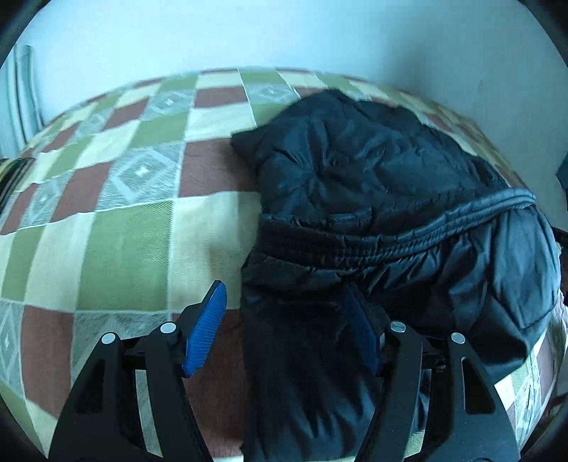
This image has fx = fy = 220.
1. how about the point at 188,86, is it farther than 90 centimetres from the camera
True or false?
False
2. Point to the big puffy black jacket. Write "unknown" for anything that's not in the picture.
383,198
